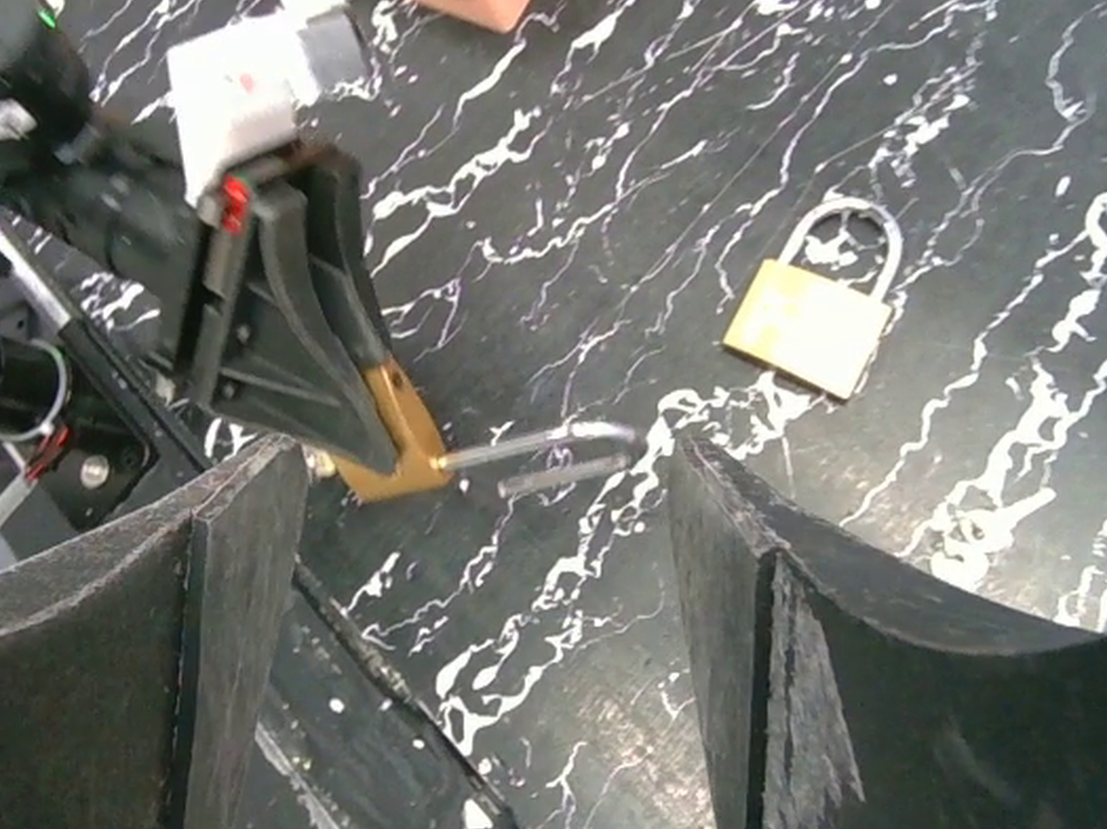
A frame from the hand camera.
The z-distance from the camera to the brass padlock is 45.3 centimetres.
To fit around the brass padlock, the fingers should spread 6.4 centimetres.
